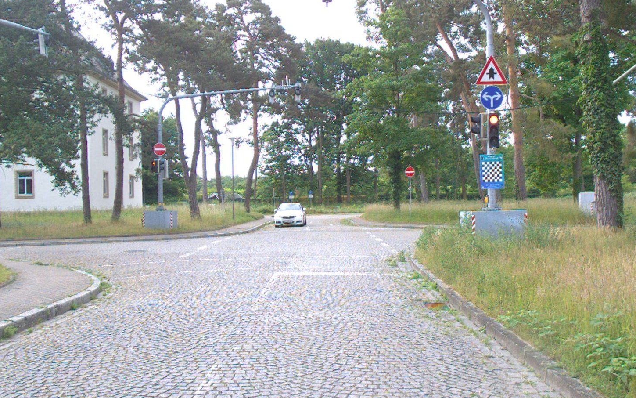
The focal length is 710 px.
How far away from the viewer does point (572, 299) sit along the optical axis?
744 cm

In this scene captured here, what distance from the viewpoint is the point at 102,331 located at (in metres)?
8.95

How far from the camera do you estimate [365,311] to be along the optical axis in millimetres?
9790

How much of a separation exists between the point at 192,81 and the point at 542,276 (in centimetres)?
2983

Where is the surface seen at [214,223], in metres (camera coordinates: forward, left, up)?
(40.88, 5.90, -1.35)

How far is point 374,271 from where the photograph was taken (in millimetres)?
15320

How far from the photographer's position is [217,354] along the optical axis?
278 inches

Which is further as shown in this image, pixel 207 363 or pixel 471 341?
pixel 471 341

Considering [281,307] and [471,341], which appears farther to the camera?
[281,307]

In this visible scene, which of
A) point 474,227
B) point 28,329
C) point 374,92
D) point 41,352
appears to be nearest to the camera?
point 41,352

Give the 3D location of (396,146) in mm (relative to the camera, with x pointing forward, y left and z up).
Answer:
(45238, -5001, 3231)

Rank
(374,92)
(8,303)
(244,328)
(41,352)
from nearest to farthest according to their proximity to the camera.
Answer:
(41,352) → (244,328) → (8,303) → (374,92)

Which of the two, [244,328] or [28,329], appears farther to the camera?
[28,329]

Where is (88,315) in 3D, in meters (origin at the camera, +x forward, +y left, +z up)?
(10.69, 3.42, -1.65)

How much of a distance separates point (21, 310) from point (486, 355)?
21.8 feet

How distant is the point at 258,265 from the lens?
55.7ft

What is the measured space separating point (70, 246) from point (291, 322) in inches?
809

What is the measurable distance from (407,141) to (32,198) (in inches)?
1263

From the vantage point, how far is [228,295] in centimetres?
1160

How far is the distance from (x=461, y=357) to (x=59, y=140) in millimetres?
26311

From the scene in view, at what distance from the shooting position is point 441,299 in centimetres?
1136

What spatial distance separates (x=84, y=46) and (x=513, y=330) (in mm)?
29943

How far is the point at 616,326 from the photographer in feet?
21.2
